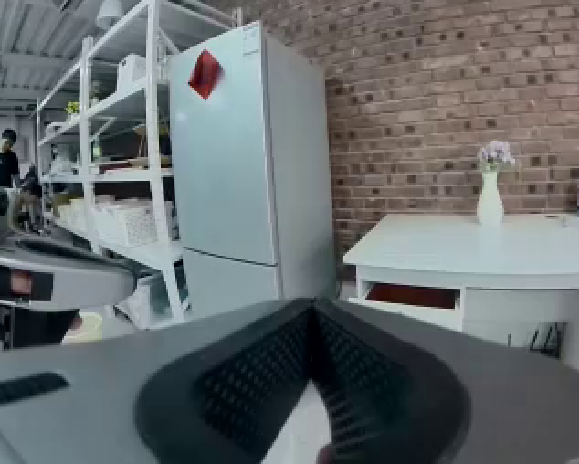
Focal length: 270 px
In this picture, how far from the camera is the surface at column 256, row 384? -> 3.0 inches
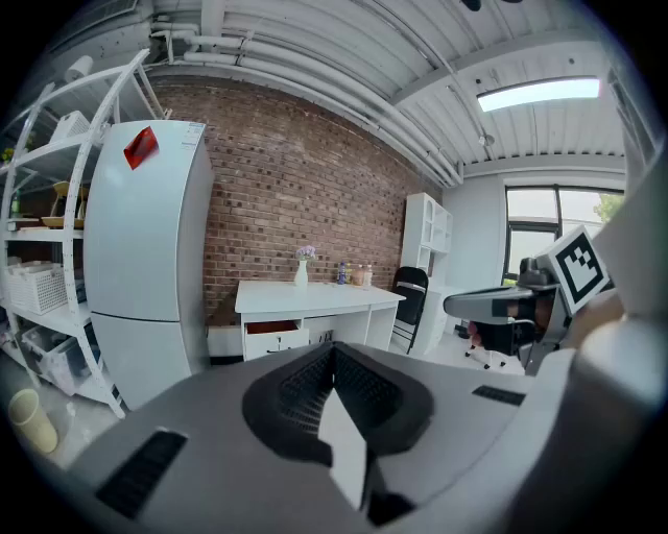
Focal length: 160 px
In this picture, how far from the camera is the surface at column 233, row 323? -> 44.6 inches
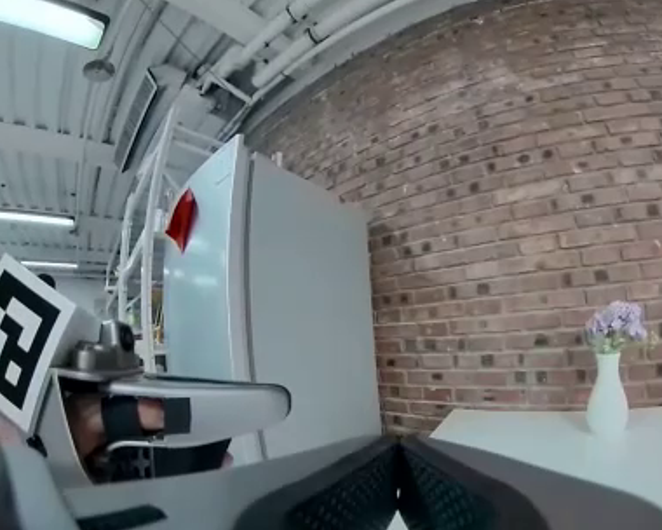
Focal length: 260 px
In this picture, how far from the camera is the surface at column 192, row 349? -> 26.4 inches
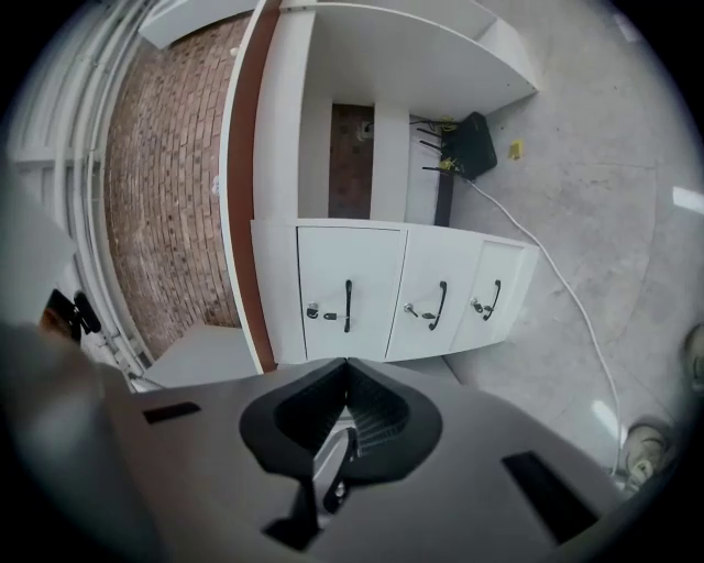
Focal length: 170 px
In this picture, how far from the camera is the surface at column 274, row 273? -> 11.0 inches
